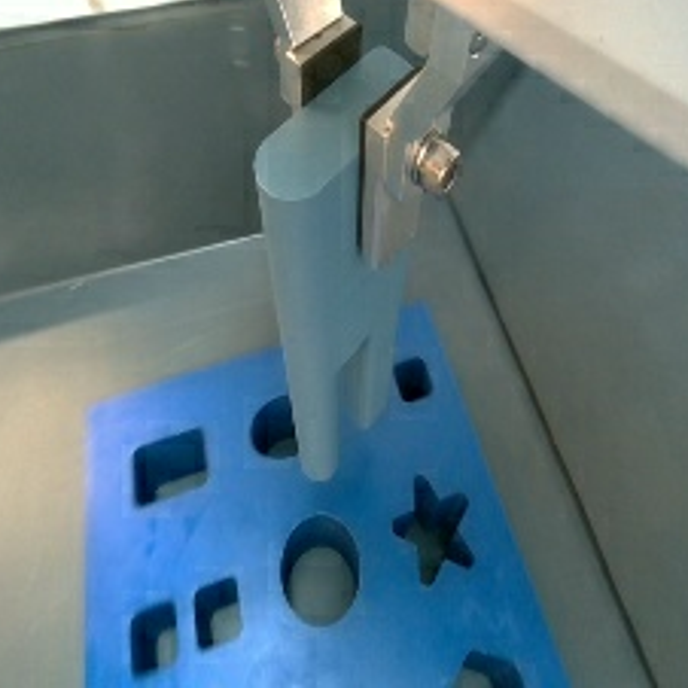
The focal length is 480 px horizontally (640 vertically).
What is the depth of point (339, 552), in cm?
29.5
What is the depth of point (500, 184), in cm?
40.7
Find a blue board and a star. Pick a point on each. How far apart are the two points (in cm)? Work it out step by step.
Blue board: pixel (187, 519), depth ≈ 26.5 cm
Star: pixel (433, 525), depth ≈ 28.9 cm
Offset in the image plane ≈ 14.4 cm
Depth offset = 28.9 − 26.5 = 2.4 cm
Total distance = √(offset in the image plane² + depth offset²) = √(14.4² + 2.4²) = 14.6 cm
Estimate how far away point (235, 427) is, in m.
0.290
